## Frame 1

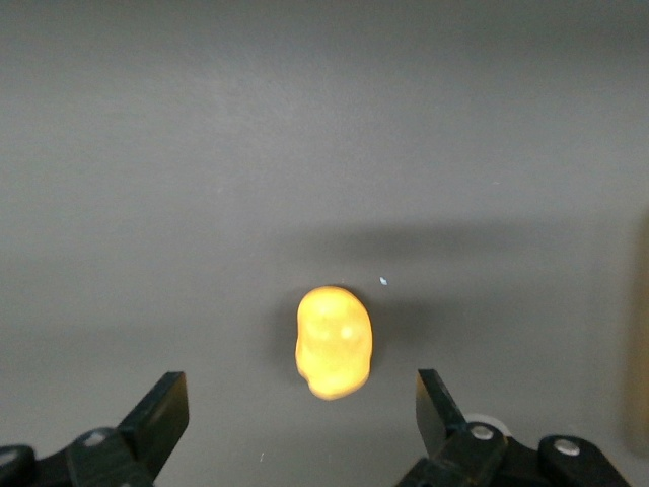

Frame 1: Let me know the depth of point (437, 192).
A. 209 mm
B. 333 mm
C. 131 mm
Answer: B
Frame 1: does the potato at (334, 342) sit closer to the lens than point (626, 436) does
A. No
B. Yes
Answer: B
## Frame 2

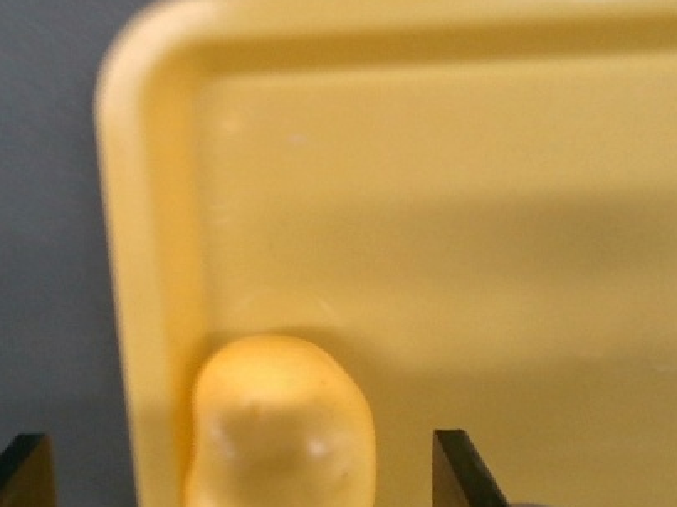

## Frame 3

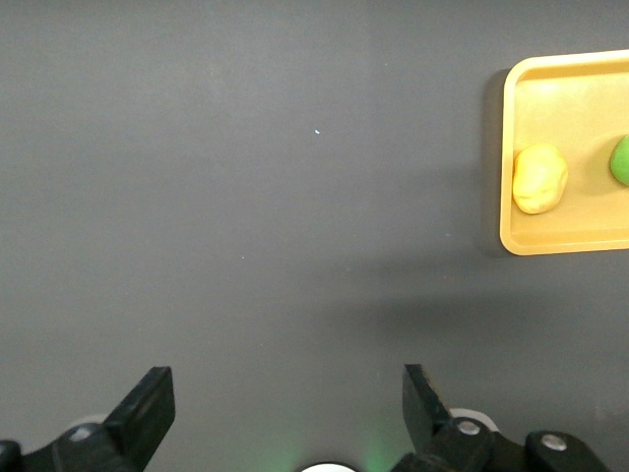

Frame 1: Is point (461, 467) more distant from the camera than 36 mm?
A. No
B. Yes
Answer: B
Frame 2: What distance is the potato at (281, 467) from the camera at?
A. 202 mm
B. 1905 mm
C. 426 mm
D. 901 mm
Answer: A
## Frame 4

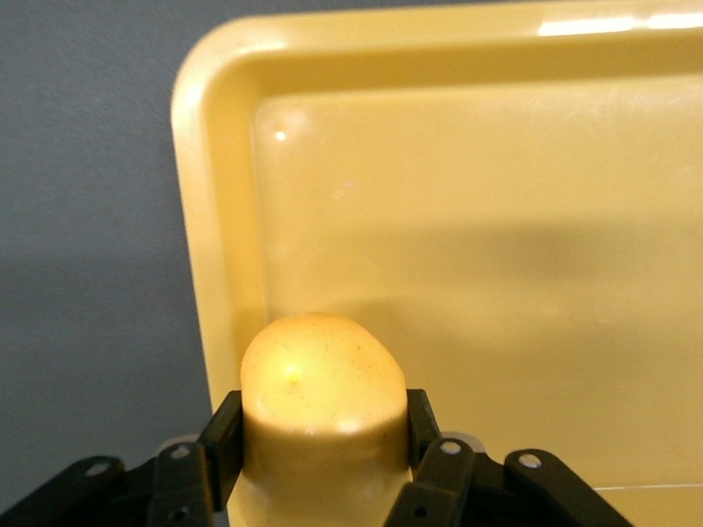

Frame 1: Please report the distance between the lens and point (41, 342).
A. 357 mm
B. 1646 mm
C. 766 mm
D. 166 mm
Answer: A
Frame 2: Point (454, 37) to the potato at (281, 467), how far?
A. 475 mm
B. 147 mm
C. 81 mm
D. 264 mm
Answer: B
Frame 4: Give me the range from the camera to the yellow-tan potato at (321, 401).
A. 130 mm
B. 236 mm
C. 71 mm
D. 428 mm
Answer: A
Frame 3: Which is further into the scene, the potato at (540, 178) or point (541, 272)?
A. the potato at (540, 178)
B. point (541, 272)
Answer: B
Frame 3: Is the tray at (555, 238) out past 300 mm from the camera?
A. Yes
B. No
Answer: A
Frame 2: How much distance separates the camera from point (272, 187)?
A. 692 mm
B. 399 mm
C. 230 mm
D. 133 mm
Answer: C
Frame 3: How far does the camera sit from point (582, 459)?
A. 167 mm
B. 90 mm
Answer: B
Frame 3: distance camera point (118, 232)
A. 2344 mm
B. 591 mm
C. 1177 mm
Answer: B
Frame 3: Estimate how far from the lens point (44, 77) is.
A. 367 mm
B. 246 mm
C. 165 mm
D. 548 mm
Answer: D
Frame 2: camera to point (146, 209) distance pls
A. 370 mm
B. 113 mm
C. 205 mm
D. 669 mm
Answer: C
